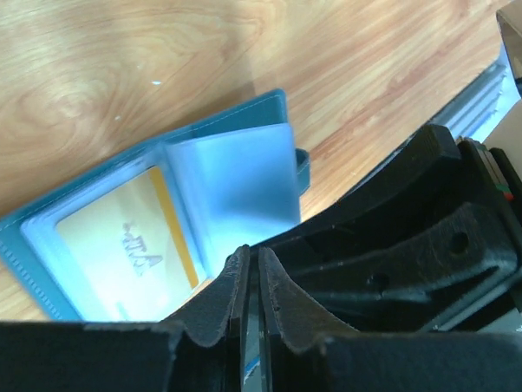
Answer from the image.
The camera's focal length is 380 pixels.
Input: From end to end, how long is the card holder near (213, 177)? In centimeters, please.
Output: 14.3 cm
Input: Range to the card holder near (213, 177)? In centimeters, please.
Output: 19.4 cm
